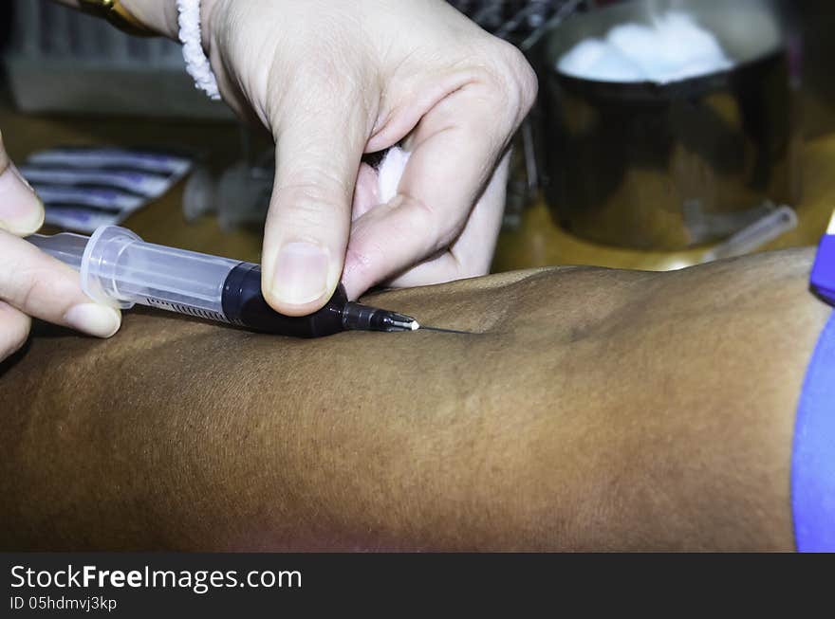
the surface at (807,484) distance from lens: 32.3 centimetres
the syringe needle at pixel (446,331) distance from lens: 40.7 centimetres
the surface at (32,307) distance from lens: 44.7 centimetres
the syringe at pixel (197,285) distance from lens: 42.9 centimetres
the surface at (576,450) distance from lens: 35.5 centimetres
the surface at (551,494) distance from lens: 35.6 centimetres
